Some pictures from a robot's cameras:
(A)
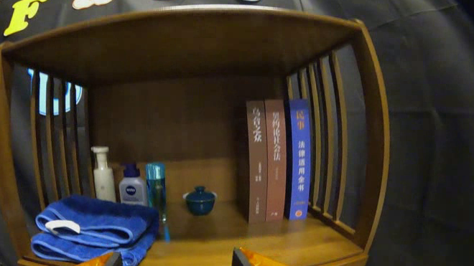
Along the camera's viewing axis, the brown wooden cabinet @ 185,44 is 34.9 cm out.
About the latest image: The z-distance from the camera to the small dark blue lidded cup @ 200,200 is 46.2 cm.
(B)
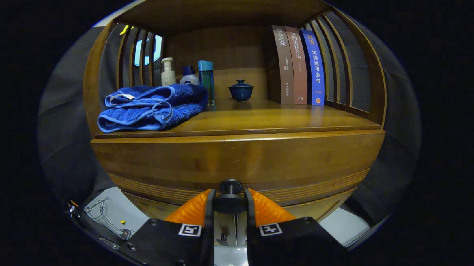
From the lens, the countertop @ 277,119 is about 16.8 cm away.
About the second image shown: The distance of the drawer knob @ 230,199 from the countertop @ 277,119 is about 12.2 cm.
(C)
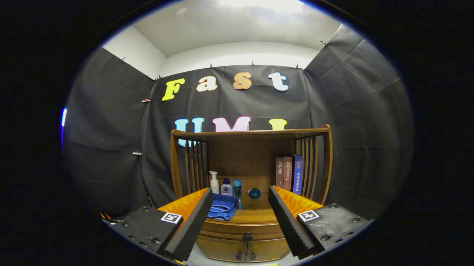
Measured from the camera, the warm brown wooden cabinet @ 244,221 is 34.7 cm away.
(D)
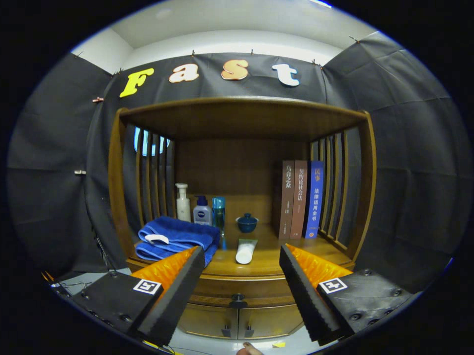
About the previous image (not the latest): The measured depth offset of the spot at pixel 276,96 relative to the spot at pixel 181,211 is 106.6 cm.
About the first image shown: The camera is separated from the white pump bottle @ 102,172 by 42.1 cm.
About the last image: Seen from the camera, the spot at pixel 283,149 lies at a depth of 60.2 cm.
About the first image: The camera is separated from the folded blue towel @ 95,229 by 26.1 cm.
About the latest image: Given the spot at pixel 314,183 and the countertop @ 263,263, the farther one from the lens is the spot at pixel 314,183.
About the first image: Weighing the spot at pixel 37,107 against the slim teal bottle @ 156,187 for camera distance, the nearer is the spot at pixel 37,107.
